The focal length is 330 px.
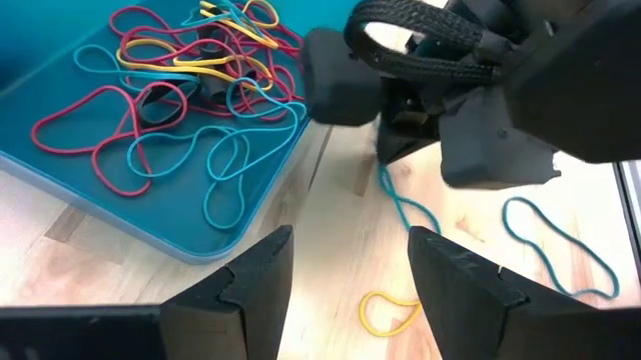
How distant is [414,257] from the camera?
101mm

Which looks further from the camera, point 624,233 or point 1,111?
point 624,233

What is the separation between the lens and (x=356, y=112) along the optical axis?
0.182 m

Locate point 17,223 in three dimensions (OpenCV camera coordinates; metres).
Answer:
(-0.170, 0.023, 0.179)

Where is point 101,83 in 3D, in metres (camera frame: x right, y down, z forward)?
(-0.158, -0.071, 0.229)

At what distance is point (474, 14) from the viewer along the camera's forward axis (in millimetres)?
154

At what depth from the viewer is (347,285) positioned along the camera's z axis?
23.0cm

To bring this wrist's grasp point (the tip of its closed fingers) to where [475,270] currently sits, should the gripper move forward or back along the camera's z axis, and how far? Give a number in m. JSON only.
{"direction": "back", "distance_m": 0.037}

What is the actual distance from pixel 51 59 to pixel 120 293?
172 millimetres

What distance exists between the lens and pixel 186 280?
19.6cm

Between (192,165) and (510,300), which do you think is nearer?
(510,300)

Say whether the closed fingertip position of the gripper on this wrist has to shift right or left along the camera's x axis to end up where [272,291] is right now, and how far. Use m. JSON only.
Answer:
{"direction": "left", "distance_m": 0.022}

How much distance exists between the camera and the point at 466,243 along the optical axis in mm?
282

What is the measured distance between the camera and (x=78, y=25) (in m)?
0.239

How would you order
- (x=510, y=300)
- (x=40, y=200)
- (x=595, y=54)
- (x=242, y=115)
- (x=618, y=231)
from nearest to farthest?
(x=510, y=300) < (x=595, y=54) < (x=40, y=200) < (x=242, y=115) < (x=618, y=231)

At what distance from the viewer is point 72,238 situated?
7.27 inches

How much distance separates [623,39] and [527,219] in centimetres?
28.0

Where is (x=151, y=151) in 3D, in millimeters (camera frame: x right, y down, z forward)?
(-117, -22, 220)

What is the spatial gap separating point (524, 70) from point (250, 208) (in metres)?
0.178

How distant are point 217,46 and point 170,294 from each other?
0.190 metres

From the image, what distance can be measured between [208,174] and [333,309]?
12.7cm

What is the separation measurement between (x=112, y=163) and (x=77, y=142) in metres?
0.026

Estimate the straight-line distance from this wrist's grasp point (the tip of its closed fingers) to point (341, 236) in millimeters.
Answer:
137

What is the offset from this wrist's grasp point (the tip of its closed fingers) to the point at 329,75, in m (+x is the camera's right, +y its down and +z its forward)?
(-0.007, -0.076, 0.062)

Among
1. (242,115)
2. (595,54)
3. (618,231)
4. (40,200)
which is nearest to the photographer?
(595,54)

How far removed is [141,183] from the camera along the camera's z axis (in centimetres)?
20.9
